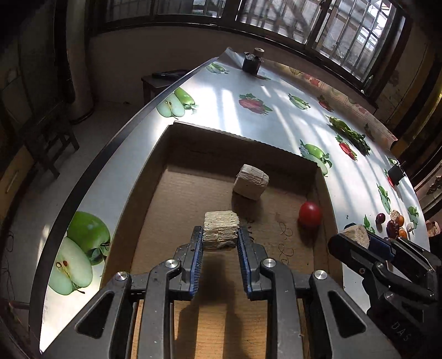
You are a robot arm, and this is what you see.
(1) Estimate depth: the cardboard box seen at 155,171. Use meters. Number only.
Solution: 0.165
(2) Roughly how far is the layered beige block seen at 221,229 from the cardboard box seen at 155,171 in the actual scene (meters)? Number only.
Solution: 0.098
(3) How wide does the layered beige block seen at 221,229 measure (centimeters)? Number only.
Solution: 2.3
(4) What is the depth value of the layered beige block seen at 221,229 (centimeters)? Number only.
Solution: 11.0
